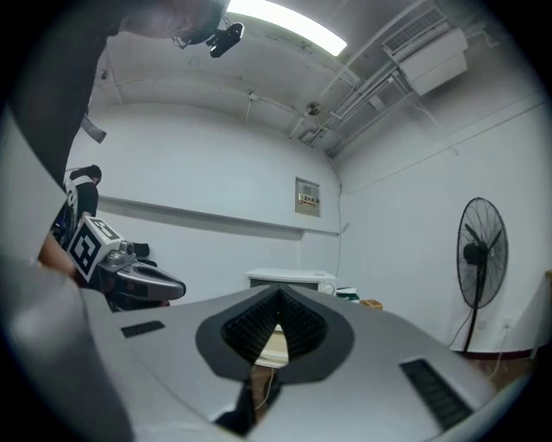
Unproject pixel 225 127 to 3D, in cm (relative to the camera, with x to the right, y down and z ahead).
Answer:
(-75.1, -135.7, 156.5)

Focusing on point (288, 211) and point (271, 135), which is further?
point (271, 135)

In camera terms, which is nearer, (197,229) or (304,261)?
(197,229)

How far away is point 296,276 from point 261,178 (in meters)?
1.367

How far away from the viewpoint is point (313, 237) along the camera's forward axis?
5.978ft

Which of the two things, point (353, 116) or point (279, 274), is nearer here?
point (279, 274)

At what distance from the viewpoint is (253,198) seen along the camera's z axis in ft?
4.985

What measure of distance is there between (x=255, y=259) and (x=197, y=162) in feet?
4.460

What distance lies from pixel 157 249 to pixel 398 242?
8.963 ft

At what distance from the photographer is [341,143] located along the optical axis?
2.040m

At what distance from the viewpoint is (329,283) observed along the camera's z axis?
0.521m

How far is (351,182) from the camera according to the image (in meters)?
1.970

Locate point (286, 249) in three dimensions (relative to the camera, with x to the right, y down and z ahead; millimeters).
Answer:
(122, 381, 1725)

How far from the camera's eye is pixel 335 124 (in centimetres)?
177.0

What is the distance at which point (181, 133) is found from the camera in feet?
4.229

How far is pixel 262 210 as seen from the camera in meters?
1.537

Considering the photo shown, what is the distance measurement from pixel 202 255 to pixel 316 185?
1893 millimetres

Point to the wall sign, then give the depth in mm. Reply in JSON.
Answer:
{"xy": [306, 200], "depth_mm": 1892}
